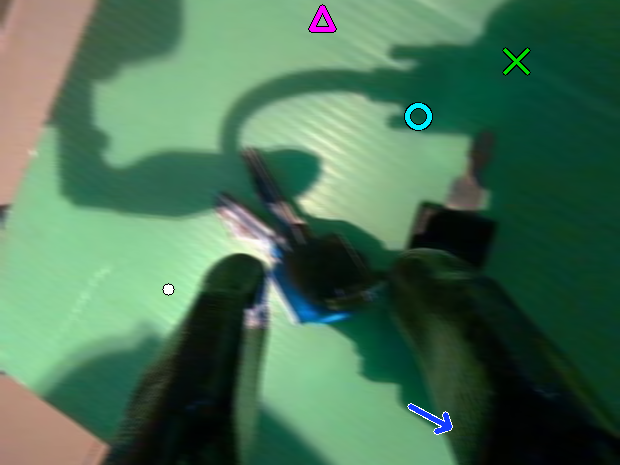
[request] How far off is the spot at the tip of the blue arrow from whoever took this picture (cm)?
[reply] The distance from the camera to the spot at the tip of the blue arrow comes out to 7.9 centimetres.
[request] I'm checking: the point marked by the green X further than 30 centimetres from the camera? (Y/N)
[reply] N
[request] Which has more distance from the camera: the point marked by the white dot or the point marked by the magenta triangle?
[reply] Between the point marked by the magenta triangle and the point marked by the white dot, the more distant from the lens is the point marked by the white dot.
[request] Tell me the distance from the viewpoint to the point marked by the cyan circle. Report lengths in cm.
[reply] Judging by eye, the point marked by the cyan circle is 12.6 centimetres from the camera.
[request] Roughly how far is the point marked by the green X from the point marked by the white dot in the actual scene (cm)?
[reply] The segment joining the point marked by the green X and the point marked by the white dot has a length of 12.3 centimetres.
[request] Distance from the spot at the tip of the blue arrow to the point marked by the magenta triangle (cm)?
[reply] Between the point marked by the magenta triangle and the spot at the tip of the blue arrow, the distance is 10.8 centimetres.
